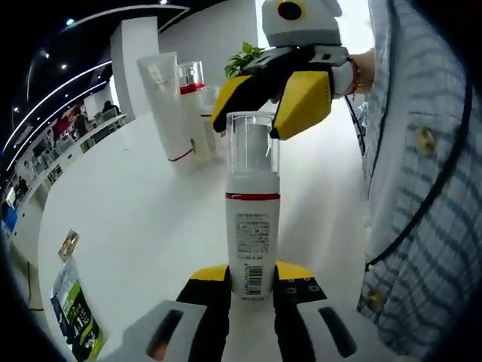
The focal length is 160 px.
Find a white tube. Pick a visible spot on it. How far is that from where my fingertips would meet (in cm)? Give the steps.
Where the fingertips would meet: pixel (245, 252), depth ≈ 12.4 cm
White tube: pixel (253, 154), depth ≈ 7.8 cm
Ahead = object depth − fingertip depth = 7.8 − 12.4 = -4.6 cm
Right of the fingertips ≈ 0.5 cm
Down from the fingertips ≈ -6.9 cm
Distance = √(ahead² + right² + down²) = √((-4.6)² + 0.5² + (-6.9)²) = 8.3 cm
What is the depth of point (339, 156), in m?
0.256
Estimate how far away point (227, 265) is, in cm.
10.3
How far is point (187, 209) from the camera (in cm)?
18.2
